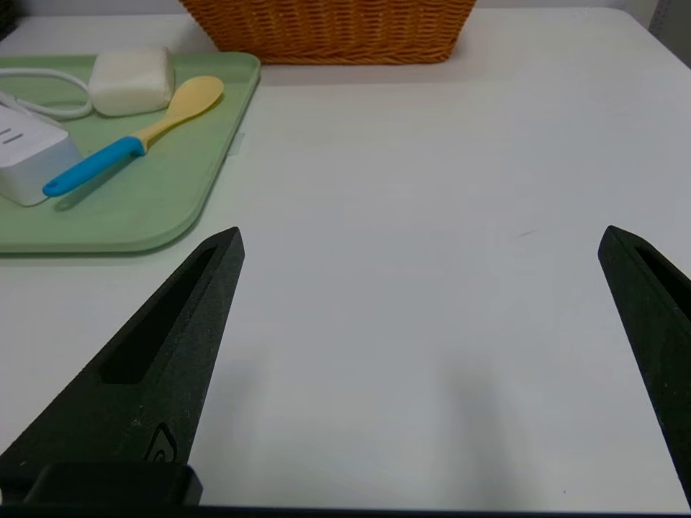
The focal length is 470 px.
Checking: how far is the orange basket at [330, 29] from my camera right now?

41.5 cm

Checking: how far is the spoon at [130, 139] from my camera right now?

33.6 cm

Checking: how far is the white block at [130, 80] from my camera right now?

37.8 cm

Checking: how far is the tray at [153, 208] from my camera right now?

30.2 cm

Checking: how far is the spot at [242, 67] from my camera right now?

43.6 cm

